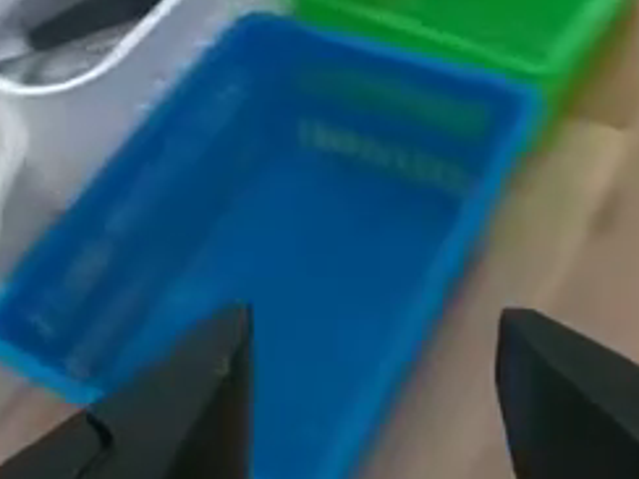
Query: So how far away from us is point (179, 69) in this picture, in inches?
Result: approx. 11.0 in
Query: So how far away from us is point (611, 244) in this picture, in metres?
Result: approx. 0.296 m
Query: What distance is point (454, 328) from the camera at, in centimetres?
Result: approx. 28.2 cm
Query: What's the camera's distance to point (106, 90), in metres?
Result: approx. 0.252 m
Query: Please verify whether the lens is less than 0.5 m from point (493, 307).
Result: yes
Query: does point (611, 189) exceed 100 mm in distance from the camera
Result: yes
